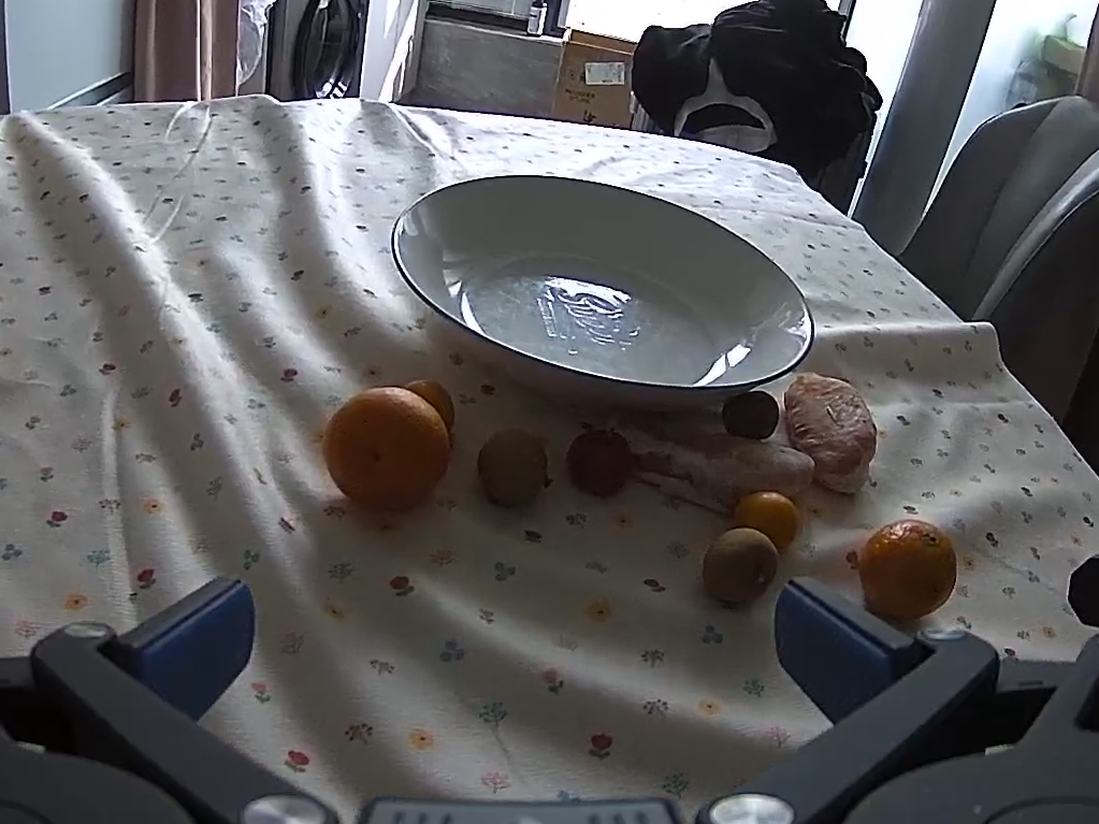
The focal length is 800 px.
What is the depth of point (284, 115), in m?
0.561
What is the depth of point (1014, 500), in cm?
34.5
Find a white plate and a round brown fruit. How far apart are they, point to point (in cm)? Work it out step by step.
White plate: pixel (612, 294), depth ≈ 42.4 cm
Round brown fruit: pixel (738, 570), depth ≈ 26.4 cm
Offset in the image plane ≈ 11.6 cm
Depth offset = 42.4 - 26.4 = 16.0 cm
Straight-line distance = sqrt(offset in the image plane^2 + depth offset^2) = sqrt(11.6^2 + 16.0^2) = 19.8 cm
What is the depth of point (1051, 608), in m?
0.291
